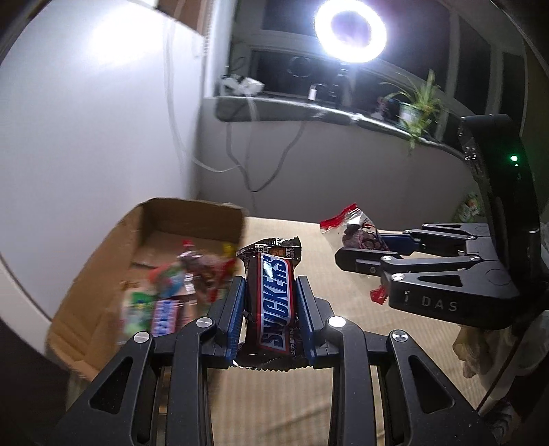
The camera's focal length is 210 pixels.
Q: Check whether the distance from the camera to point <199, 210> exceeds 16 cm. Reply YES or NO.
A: YES
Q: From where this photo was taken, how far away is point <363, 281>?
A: The camera is 14.6 cm from point <363, 281>.
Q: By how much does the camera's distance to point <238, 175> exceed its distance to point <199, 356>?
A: Just about 61.1 cm.
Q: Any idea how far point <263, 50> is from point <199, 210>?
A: Approximately 127.8 cm.
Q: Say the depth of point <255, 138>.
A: The camera is 59.8 cm from point <255, 138>.
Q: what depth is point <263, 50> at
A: Depth: 97.6 cm.
